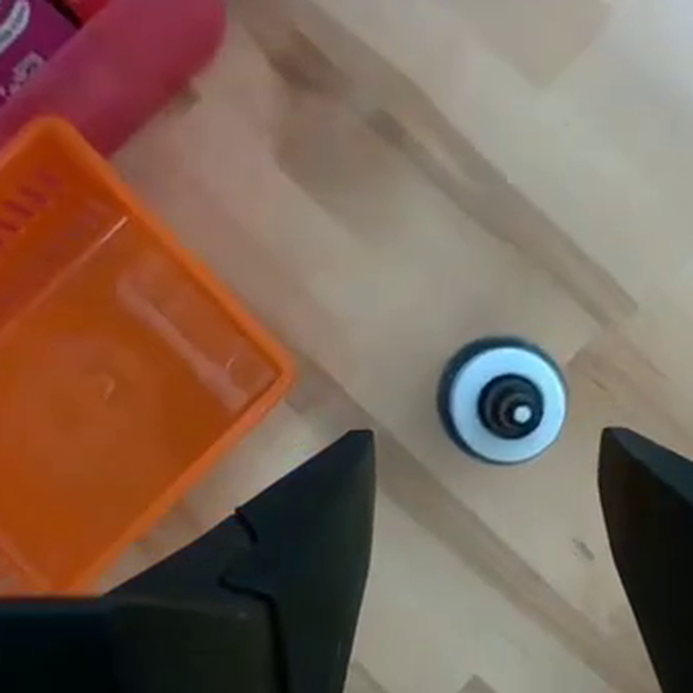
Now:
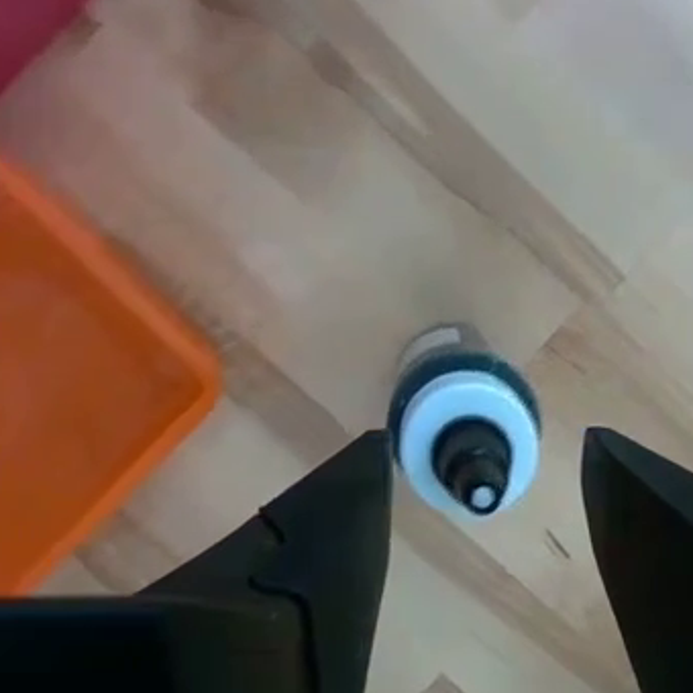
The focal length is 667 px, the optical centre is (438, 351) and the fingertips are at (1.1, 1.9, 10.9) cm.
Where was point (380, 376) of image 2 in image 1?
[422, 389]
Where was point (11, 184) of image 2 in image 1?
[134, 207]
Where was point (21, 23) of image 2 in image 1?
[141, 94]
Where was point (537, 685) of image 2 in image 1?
[566, 689]
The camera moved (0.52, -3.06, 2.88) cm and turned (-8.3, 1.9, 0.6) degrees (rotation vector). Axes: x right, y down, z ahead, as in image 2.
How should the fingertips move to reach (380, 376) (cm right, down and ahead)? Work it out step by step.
Same point in image 1: (422, 389)
Lens distortion: small
Corrected for the turn = (422, 389) rotated by (8.3, -1.9, -0.6) degrees = (400, 292)
Shift in y = 292 - 376 = -84 px
Pixels from centre = 292 - 351 = -59 px
Depth = (focal length * move down - pixels from centre * move ahead) / shift = (667 * (-3.06) - (-59) * 2.88) / (-84) = (-2041.02 - (-169.92)) / (-84) = -1871.1 / (-84) = 22.3 cm
Right of the camera = (x - centre x) * depth / focal length = (380 - 438) * 22.3 / 667 = -1.9 cm
Down from the camera = (y - centre y) * depth / focal length = (376 - 351) * 22.3 / 667 = 0.8 cm
From the fingertips = (right, down, depth) - fingertips = (-1.9, 0.8, 22.3) - (1.1, 1.9, 10.9) = (-3.0, -1.1, 11.4) cm
Would closing now pinch that exact spot? no
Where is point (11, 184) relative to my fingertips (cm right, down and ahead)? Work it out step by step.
Same point in image 1: (134, 207)
Lens distortion: small
Corrected for the turn = (134, 207) rotated by (8.3, -1.9, -0.6) degrees = (91, 102)
Shift in y = 102 - 184 = -82 px
Pixels from centre = 102 - 351 = -249 px
Depth = (focal length * move down - pixels from centre * move ahead) / shift = (667 * (-3.06) - (-249) * 2.88) / (-82) = (-2041.02 - (-717.12)) / (-82) = -1323.9 / (-82) = 16.1 cm
Right of the camera ~ -10.5 cm
Down from the camera ~ -4.1 cm
From the fingertips = (right, down, depth) - fingertips = (-10.5, -4.1, 16.1) - (1.1, 1.9, 10.9) = (-11.6, -6.0, 5.2) cm
Would closing now pinch that exact spot? no
